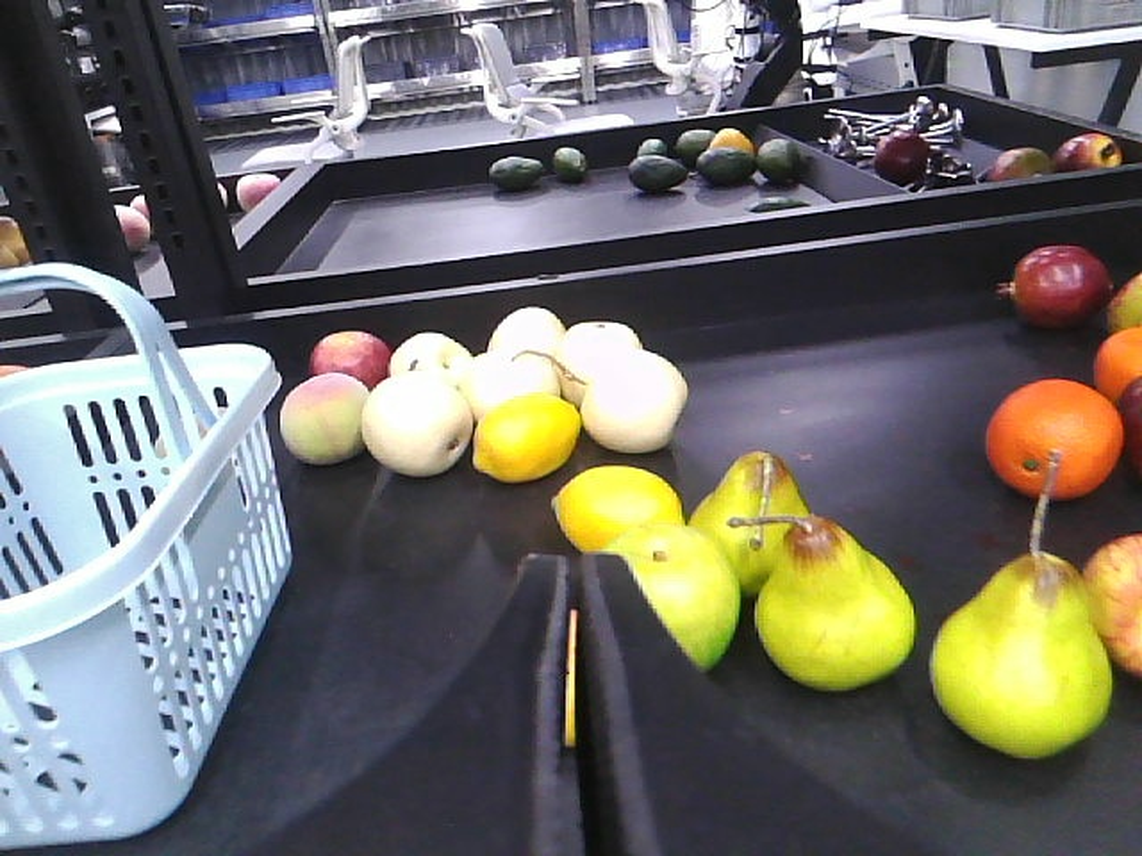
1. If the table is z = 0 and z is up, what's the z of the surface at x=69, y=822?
2.5 cm
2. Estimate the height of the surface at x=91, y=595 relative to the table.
14.9 cm
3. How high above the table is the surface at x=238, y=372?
14.0 cm
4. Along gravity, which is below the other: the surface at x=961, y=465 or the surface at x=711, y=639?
the surface at x=961, y=465
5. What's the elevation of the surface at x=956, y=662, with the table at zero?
4.5 cm
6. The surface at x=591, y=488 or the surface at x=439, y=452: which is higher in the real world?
the surface at x=591, y=488
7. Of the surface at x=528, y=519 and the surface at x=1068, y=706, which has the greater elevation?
the surface at x=1068, y=706
